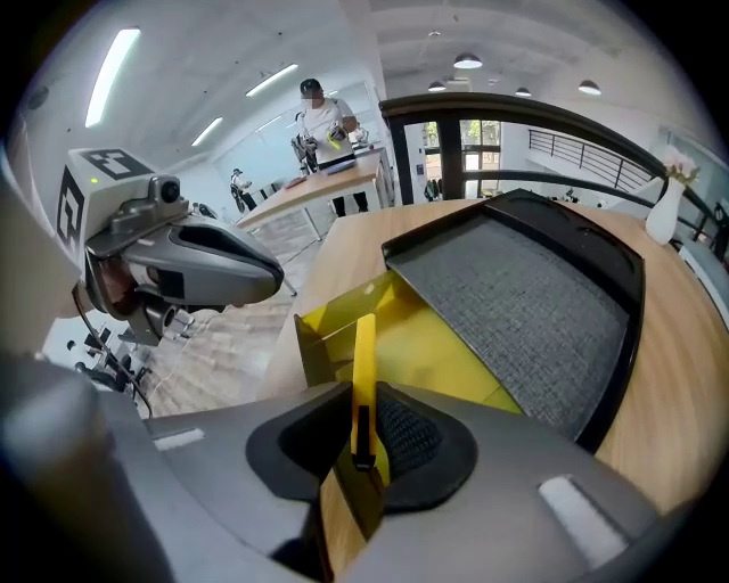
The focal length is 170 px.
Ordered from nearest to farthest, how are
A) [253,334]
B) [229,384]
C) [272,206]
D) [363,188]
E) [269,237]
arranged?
1. [363,188]
2. [272,206]
3. [229,384]
4. [253,334]
5. [269,237]

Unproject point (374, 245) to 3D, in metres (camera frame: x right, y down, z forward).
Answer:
(0.018, -0.090, 0.306)

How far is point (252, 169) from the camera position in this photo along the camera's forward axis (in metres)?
3.814

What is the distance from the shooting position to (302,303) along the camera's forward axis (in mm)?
261

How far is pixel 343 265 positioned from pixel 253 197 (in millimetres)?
5599

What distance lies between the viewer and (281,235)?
274.3 centimetres

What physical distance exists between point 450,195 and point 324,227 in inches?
89.30

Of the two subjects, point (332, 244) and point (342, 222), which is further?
point (342, 222)

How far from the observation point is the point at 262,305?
1.569m

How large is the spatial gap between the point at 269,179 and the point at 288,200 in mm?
4905

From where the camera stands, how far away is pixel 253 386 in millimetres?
1041

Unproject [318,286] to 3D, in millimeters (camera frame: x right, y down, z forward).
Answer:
(-75, -14, 275)

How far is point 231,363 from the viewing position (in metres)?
1.216

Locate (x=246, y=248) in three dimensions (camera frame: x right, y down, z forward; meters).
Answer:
(-0.100, -0.039, 0.127)

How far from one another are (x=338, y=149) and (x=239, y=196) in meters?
3.810

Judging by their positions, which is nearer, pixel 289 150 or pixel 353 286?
pixel 353 286

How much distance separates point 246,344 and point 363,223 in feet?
4.957

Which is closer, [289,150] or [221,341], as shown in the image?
[221,341]

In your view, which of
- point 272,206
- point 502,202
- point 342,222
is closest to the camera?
point 502,202

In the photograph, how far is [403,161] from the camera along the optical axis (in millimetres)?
419

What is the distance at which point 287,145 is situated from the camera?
11.183 feet

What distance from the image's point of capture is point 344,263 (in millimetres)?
295

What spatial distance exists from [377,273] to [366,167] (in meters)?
0.918
